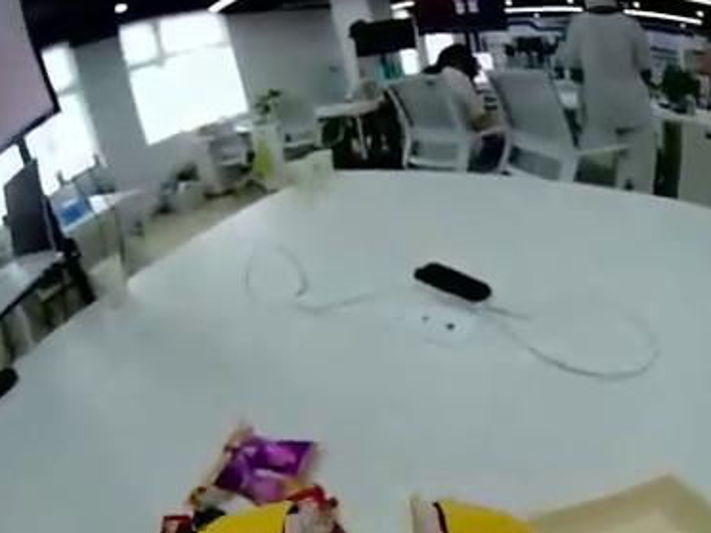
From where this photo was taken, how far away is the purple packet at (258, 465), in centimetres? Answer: Approximately 30.1 cm.
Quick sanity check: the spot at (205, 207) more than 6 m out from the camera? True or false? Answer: False.
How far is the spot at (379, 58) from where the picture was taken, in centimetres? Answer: Approximately 368.9 cm.
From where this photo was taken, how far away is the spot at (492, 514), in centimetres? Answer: Approximately 8.3 cm.
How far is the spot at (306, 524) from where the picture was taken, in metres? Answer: Approximately 0.083 m.
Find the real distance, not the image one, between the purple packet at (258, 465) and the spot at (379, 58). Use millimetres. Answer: Approximately 4090 mm.
